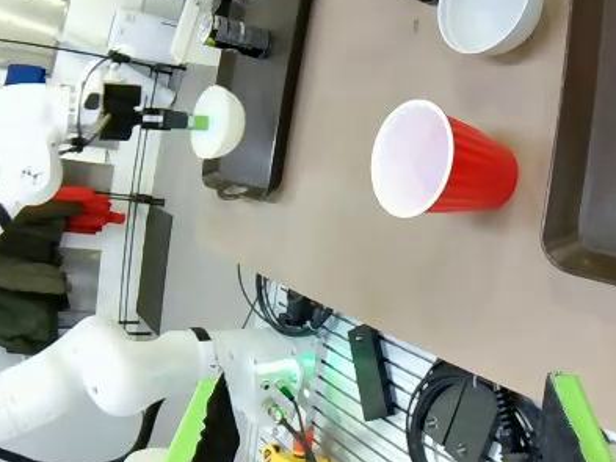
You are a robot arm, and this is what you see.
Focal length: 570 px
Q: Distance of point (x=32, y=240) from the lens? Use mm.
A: about 4102 mm
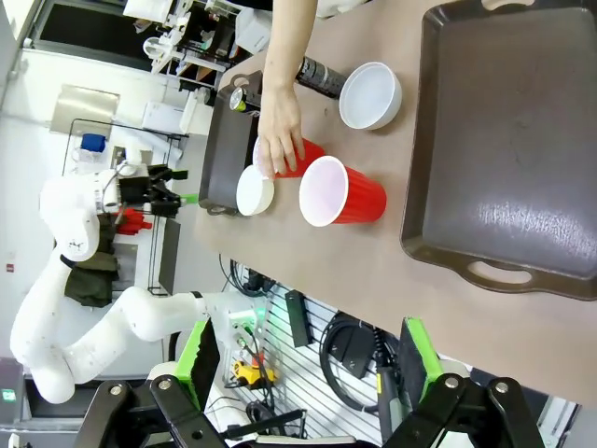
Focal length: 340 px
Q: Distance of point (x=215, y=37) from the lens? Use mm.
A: about 2464 mm
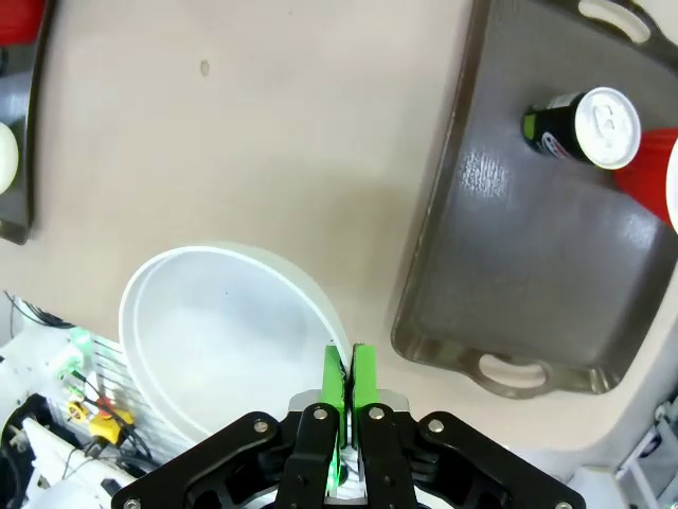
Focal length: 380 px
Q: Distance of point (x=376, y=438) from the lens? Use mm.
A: about 94 mm
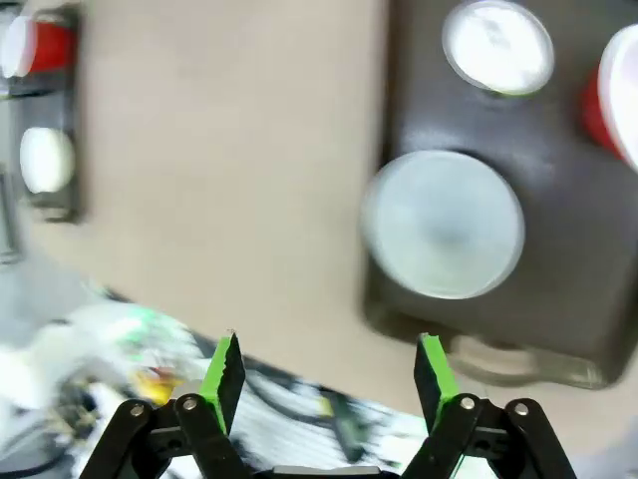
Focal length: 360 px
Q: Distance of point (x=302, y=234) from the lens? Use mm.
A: about 380 mm
